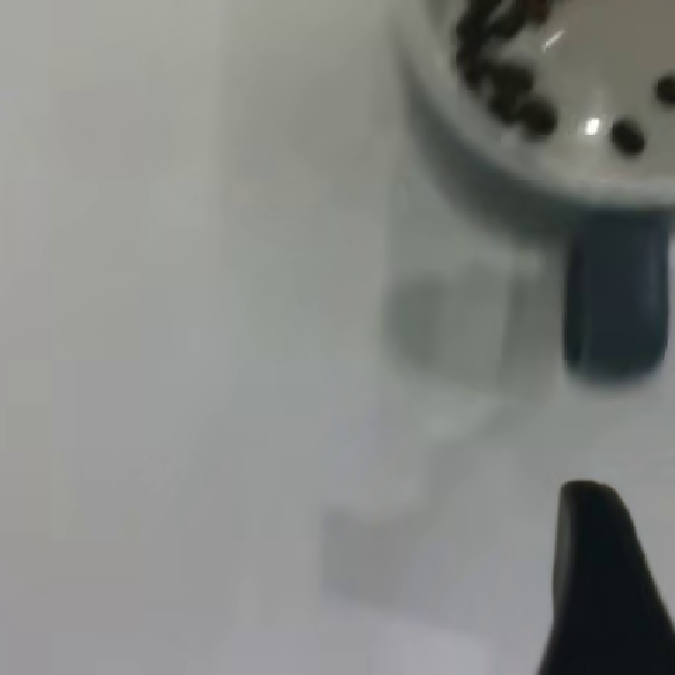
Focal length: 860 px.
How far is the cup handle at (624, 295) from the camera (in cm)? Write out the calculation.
Physical size ~ 2.7 cm
Edge pixels: (565, 294), (666, 296)
Apparent size = sqrt((666 - 565)**2 + (296 - 294)**2) = 101 px
Depth = focal length * physical size / apparent size = 860 * 2.7 / 101 = 23.0 cm
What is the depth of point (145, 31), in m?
0.266
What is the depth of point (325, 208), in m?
0.258
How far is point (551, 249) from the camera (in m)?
0.249
